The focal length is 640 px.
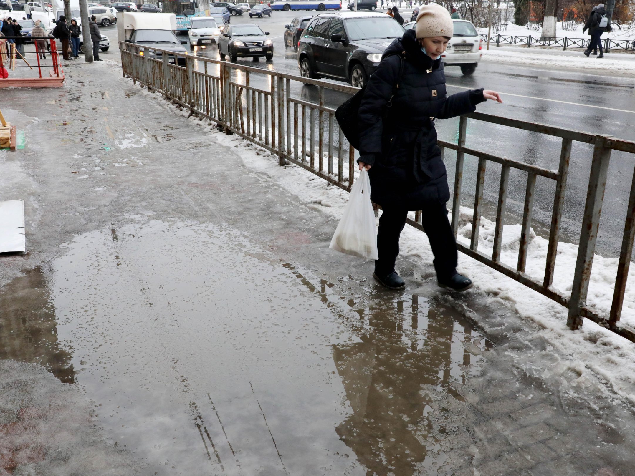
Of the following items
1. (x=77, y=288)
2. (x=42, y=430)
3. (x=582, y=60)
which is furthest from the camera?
(x=582, y=60)

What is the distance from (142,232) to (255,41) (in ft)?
79.8

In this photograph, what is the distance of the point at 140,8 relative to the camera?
6909cm

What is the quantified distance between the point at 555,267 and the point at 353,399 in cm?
224

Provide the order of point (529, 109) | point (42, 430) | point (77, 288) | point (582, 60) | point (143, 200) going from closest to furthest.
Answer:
1. point (42, 430)
2. point (77, 288)
3. point (143, 200)
4. point (529, 109)
5. point (582, 60)

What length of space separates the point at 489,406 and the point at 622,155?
711cm

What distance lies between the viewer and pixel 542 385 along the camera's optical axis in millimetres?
3222

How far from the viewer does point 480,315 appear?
13.1 feet

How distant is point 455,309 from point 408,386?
0.98 m

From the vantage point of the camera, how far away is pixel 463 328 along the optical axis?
3.85 meters

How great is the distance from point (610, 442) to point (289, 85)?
550 cm

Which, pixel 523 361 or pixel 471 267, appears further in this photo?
pixel 471 267

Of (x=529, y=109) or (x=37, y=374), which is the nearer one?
(x=37, y=374)

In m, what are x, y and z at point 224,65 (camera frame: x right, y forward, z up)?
(-1.35, 9.42, 2.52)

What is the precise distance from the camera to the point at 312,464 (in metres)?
2.67

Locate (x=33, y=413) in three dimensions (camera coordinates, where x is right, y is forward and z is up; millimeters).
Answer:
(-1337, 3032, -824)

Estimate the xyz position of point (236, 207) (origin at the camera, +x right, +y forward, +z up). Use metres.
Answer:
(-0.80, 6.38, 0.31)

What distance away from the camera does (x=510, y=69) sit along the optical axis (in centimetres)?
2353

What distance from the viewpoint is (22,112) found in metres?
13.0

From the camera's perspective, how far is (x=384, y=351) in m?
3.60

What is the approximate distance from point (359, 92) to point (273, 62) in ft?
82.1

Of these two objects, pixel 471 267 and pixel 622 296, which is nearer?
pixel 622 296

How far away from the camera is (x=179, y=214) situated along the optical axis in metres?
6.15
